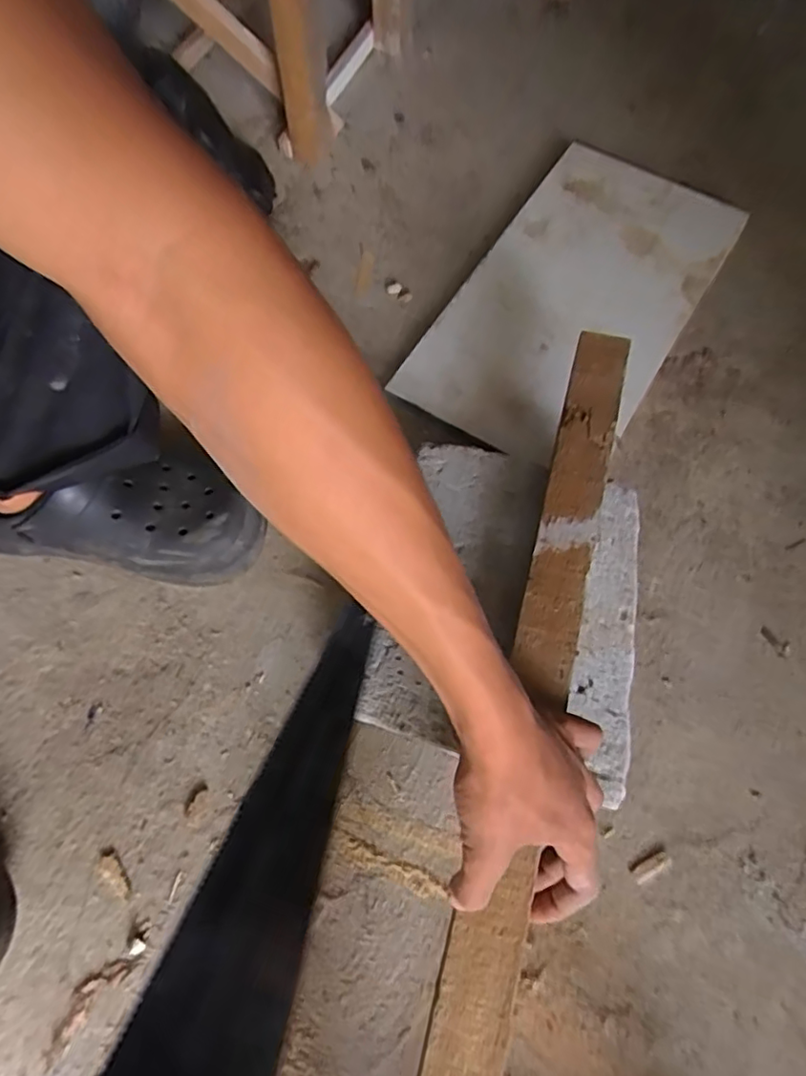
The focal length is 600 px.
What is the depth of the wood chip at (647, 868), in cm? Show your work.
Opposite edges: (632, 877), (668, 853)
Real size ≈ 3.3 cm
Size in the image = √((668 − 632)² + (877 − 853)²) = 43 px
Distance = focal length × real size ÷ size in the image = 600 × 3.3 ÷ 43 = 46.0 cm
